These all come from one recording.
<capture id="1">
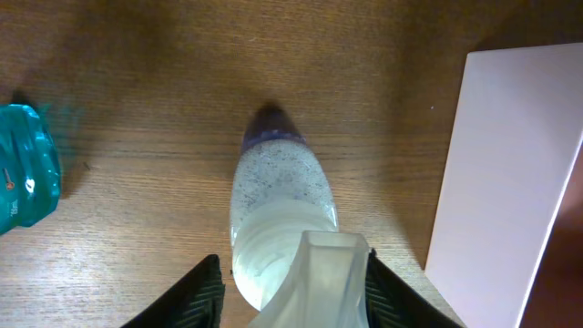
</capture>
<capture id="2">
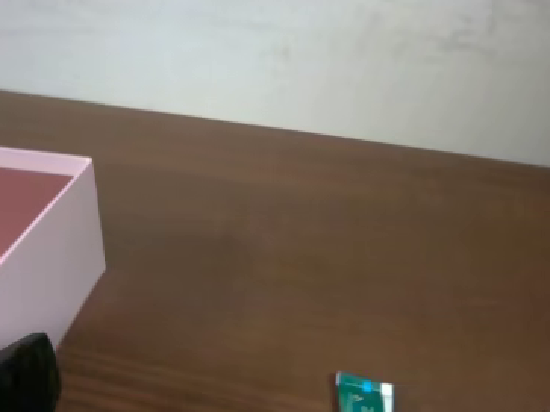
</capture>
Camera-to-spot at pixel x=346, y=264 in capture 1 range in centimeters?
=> approx. 8.2 cm
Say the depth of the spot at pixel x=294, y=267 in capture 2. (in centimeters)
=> approx. 39.8 cm
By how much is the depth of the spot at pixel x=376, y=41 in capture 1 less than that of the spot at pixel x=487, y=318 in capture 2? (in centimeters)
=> 15.8 cm
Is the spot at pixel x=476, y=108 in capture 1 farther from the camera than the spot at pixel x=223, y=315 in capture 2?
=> no
